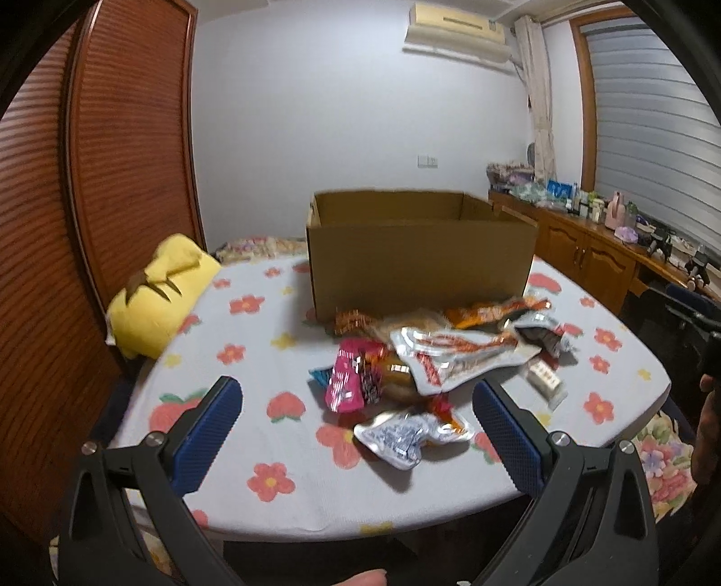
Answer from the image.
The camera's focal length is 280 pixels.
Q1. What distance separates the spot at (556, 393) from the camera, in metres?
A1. 0.208 metres

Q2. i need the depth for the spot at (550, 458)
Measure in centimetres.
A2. 5.4 centimetres

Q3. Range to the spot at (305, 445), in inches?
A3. 7.6 inches

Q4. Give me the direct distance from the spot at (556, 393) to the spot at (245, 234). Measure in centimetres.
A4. 231.4 centimetres

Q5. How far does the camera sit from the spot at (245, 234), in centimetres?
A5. 212.5 centimetres

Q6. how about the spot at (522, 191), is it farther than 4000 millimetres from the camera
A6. no

